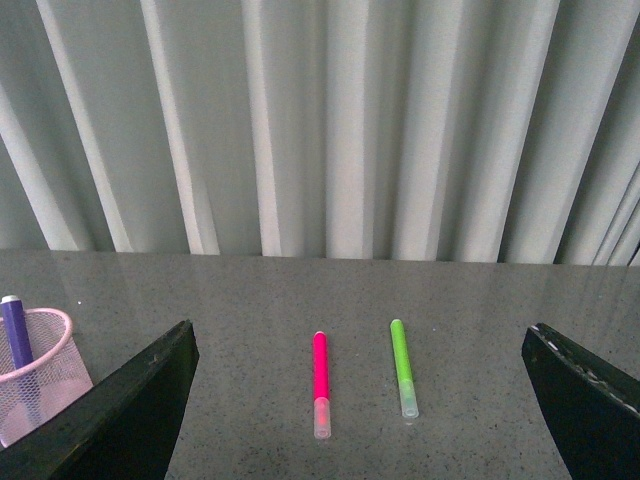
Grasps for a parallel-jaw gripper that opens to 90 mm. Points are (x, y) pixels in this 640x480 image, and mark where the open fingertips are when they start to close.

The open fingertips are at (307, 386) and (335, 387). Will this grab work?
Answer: Yes

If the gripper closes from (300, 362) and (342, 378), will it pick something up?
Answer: Yes

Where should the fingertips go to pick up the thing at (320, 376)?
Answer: [[304, 383], [337, 382]]

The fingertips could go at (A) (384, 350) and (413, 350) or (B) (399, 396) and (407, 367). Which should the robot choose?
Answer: A

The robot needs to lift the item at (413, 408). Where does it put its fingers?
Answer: [[385, 366], [418, 367]]

